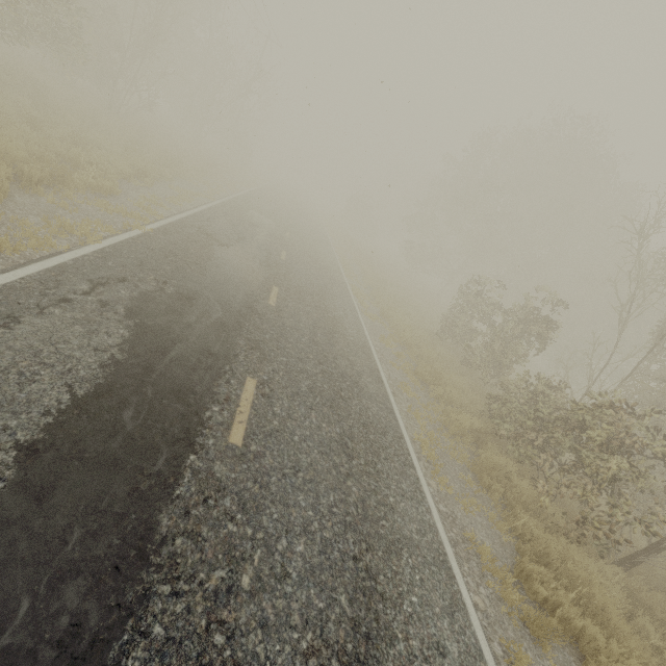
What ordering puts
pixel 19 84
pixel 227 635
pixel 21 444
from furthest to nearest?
pixel 19 84, pixel 21 444, pixel 227 635

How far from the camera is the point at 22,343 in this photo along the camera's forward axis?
382cm

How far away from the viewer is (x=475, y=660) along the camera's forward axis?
149 inches

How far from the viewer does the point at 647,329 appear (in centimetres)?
2491

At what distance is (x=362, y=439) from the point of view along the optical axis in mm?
6055

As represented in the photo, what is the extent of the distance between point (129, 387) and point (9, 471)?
143 cm

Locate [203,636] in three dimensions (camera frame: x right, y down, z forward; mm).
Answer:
(-993, 2325, 2553)

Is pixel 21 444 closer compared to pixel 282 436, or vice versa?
pixel 21 444

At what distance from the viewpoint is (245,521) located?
11.4 ft

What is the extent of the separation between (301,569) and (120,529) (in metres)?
1.77

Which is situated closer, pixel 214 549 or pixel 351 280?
pixel 214 549

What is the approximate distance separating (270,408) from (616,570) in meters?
8.67

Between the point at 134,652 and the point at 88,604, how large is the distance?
466 mm

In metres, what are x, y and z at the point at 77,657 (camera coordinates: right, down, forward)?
(-1.64, 2.08, 2.13)

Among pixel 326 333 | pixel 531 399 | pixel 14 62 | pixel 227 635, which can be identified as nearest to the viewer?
pixel 227 635

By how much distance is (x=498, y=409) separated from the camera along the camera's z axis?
10500mm

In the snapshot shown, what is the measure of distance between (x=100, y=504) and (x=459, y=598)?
4.46 meters

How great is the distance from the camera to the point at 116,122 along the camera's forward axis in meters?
17.7

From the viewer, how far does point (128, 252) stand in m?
7.01

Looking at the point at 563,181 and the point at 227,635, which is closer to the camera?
the point at 227,635

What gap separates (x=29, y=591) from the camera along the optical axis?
2.25 m
